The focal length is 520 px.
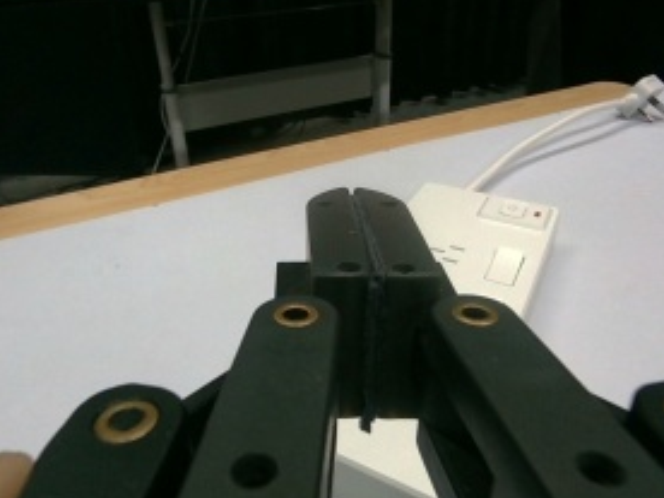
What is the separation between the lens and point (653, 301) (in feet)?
0.935

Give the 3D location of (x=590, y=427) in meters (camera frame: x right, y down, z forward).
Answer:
(0.028, 0.019, 0.057)

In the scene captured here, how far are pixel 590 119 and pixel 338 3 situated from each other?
171.9 centimetres

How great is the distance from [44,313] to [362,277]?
0.264 meters

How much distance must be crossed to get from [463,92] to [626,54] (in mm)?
1402

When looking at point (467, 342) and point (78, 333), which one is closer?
point (467, 342)

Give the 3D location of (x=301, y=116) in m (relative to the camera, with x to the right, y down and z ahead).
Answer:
(-0.120, -0.516, 2.044)

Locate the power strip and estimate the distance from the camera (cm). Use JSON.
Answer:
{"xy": [477, 268], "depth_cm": 27.4}

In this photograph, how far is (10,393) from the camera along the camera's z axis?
0.783ft

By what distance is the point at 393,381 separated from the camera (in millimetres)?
90

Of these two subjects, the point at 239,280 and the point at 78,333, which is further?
the point at 239,280

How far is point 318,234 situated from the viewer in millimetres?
102

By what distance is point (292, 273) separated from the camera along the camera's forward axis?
0.099 metres

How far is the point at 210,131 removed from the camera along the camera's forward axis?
193.0cm

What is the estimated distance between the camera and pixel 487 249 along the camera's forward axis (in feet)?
0.944

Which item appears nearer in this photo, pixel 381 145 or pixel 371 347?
pixel 371 347

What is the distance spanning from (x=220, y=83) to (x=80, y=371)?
1701 mm

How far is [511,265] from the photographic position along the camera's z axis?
0.274 m
